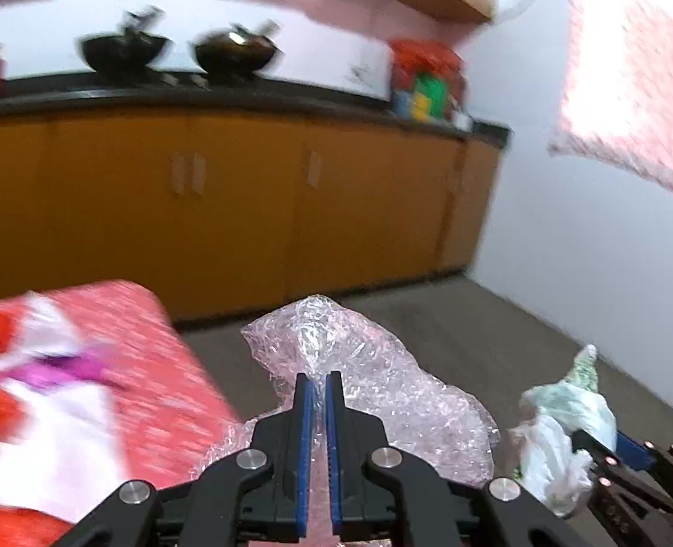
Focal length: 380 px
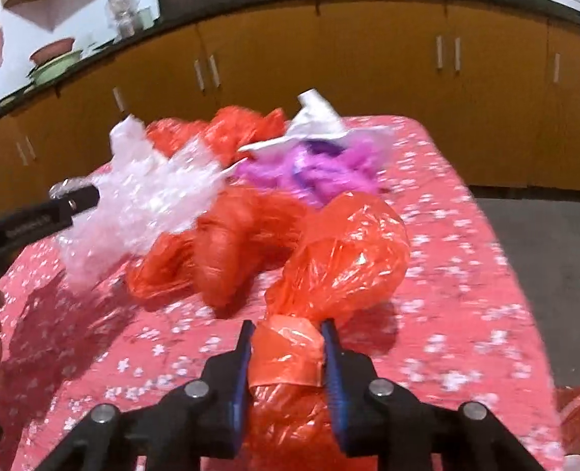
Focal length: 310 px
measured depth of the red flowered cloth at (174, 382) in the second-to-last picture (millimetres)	316
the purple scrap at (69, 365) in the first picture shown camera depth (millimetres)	239
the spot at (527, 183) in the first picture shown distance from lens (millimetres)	1690
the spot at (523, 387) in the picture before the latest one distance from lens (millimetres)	1192
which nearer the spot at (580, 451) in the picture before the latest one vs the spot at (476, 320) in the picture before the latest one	spot at (580, 451) in the picture before the latest one
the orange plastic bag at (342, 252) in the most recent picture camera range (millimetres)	120
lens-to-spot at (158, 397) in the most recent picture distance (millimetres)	149
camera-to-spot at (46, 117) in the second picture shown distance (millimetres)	967
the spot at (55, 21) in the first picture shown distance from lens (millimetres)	867
